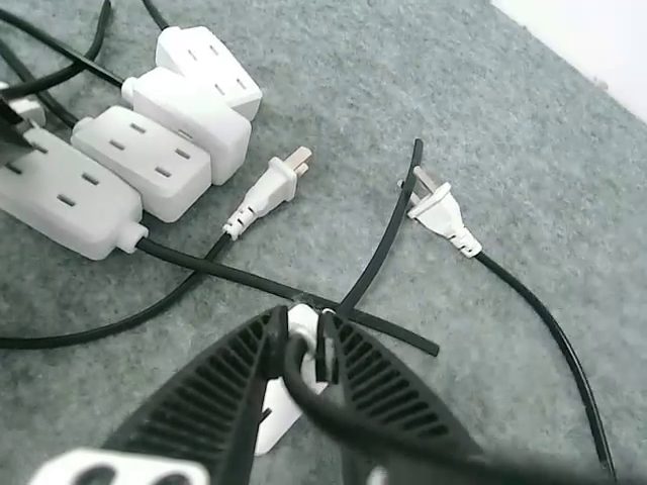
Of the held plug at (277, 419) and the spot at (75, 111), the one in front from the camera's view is the held plug at (277, 419).
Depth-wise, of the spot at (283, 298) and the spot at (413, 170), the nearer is the spot at (283, 298).
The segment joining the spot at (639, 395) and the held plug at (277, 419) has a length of 20.2 centimeters.
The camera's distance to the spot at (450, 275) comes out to 24.1 centimeters.
